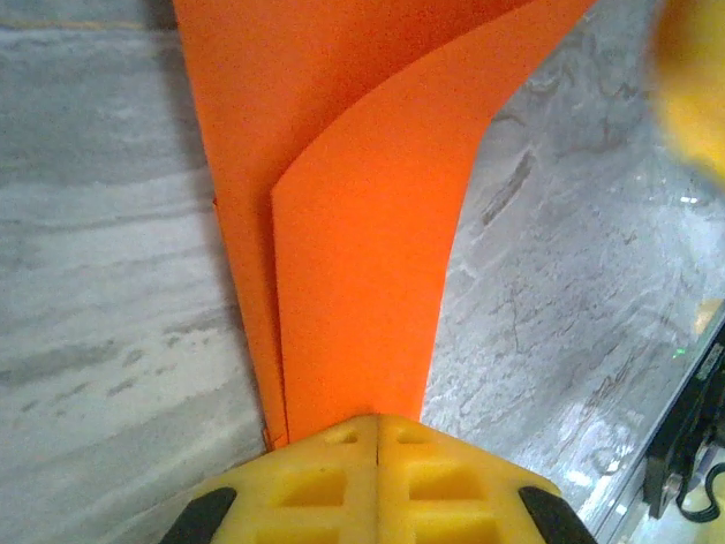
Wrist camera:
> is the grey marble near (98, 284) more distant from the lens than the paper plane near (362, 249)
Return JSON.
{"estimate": false}
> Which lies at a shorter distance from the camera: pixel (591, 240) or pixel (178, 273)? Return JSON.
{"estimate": "pixel (178, 273)"}
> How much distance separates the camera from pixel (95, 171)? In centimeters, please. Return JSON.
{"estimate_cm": 5.2}
